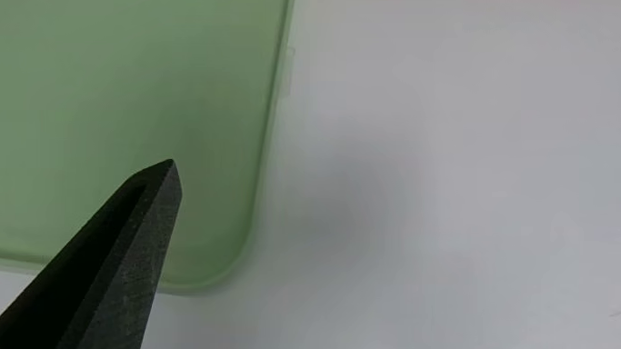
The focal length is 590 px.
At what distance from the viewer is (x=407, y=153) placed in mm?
317

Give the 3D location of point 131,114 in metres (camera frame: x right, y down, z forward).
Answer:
(-0.096, -0.032, 0.328)

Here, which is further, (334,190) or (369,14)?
(369,14)

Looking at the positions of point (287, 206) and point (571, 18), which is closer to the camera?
point (287, 206)

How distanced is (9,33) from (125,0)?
0.066 meters

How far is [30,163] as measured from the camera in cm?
32.3

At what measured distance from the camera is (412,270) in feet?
0.986

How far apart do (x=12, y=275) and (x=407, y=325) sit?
20.4 centimetres

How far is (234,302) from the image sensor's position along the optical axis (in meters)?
0.301

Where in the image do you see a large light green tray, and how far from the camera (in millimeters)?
[38, 60], 337 millimeters

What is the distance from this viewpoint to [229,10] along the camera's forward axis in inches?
13.40

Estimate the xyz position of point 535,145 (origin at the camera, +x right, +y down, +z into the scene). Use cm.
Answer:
(12.2, -1.6, 31.4)

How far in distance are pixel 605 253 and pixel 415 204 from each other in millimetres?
104

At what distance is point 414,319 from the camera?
11.59 inches

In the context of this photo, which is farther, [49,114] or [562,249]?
[49,114]

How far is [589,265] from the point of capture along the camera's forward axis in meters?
0.296

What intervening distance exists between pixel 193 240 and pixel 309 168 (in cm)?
7.1

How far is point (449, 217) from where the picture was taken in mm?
307
